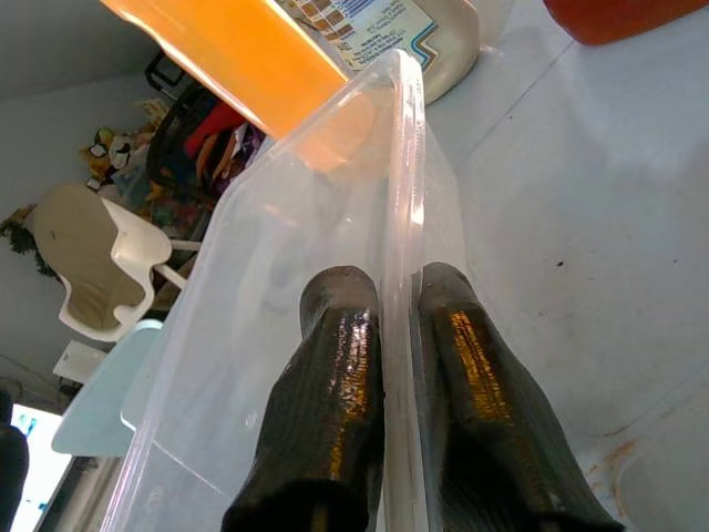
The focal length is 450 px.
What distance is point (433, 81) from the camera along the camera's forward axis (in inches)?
7.76

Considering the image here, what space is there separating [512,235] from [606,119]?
4.3cm

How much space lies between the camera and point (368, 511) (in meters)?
0.06

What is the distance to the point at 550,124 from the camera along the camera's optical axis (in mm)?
149

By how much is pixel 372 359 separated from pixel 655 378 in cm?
6.4

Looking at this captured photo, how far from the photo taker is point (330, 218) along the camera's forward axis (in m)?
0.19

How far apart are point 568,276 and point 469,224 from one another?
1.76 inches

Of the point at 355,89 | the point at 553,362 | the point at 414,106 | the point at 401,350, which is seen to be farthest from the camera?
the point at 355,89

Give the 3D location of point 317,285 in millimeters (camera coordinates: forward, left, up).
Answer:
(91, 7, -5)

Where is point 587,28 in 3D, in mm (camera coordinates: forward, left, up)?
(139, -73, 72)

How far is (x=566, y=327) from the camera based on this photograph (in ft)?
0.37

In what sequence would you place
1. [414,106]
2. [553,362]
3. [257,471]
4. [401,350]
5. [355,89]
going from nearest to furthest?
[257,471] < [401,350] < [553,362] < [414,106] < [355,89]

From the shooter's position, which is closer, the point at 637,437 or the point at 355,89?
the point at 637,437

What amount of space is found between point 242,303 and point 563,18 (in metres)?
0.16

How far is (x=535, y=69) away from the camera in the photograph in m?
0.17

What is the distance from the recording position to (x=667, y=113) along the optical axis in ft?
0.39

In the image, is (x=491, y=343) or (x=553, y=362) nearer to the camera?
(x=491, y=343)

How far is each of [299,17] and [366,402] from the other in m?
0.17

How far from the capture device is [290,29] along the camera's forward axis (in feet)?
0.69

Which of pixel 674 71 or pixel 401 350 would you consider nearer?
pixel 401 350

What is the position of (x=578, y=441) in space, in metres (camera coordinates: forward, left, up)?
(0.096, -0.048, -0.039)

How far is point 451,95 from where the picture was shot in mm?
201

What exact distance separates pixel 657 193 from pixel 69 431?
1095 mm
